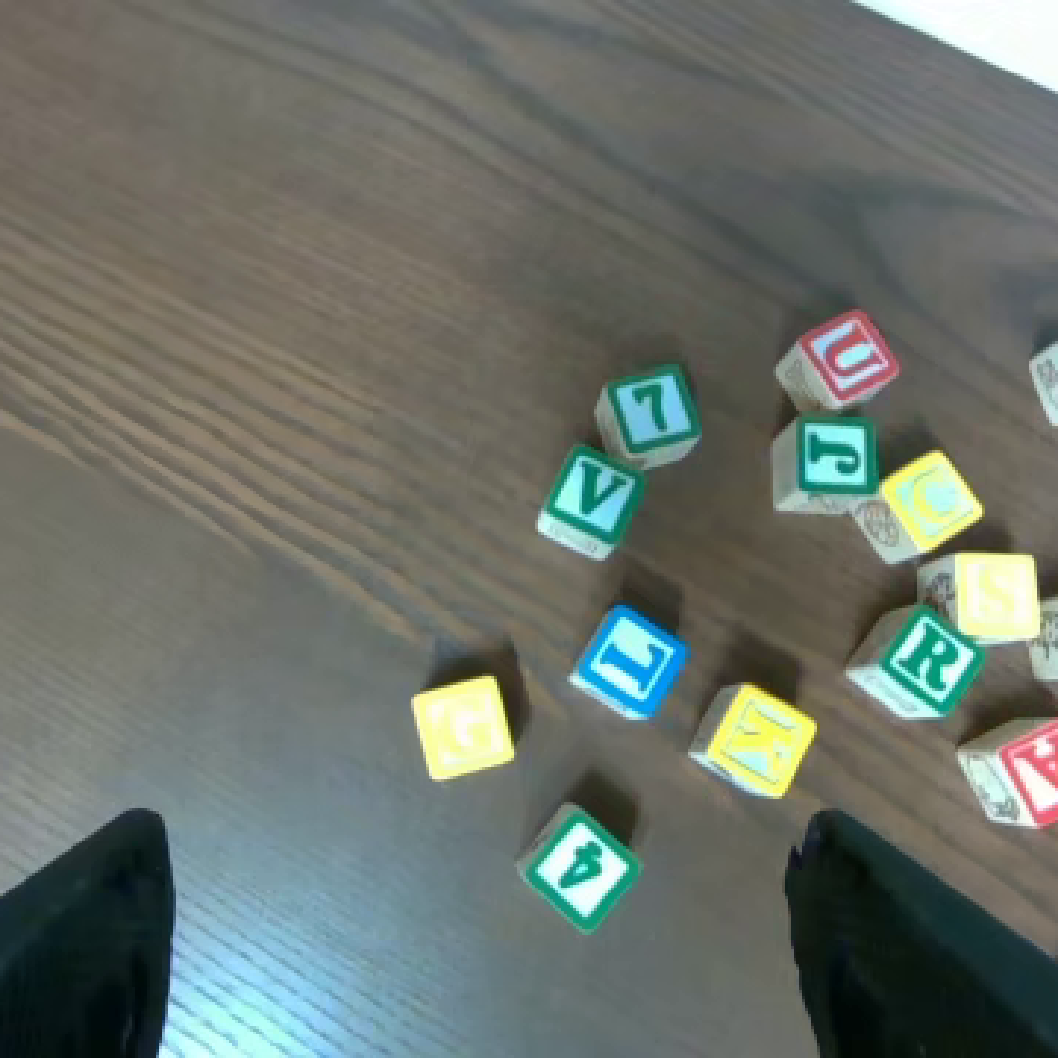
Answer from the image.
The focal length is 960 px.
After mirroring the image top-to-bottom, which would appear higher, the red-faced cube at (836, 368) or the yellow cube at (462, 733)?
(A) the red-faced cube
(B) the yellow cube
B
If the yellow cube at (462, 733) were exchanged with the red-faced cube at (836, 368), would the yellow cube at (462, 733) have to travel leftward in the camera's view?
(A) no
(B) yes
A
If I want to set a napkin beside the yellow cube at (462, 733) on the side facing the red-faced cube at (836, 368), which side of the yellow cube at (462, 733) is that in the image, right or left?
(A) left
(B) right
B
